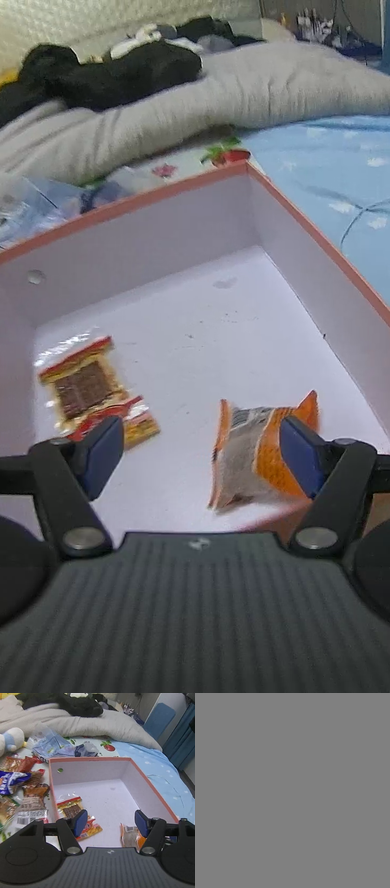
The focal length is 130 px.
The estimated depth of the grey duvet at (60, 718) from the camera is 24.0in.
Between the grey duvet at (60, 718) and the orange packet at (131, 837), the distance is 26.4in.
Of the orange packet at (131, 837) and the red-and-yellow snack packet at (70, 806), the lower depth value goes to the orange packet.
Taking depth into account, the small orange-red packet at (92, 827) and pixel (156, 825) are 12.0in apart.
